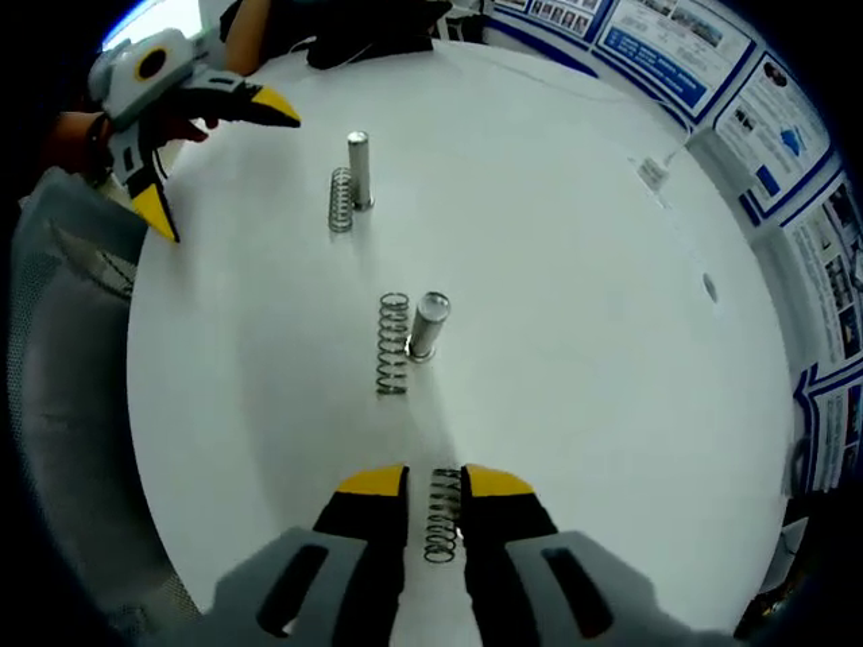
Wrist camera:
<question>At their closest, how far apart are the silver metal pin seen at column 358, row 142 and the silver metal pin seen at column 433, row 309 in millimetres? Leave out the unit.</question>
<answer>98</answer>
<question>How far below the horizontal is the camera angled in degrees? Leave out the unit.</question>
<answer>68</answer>
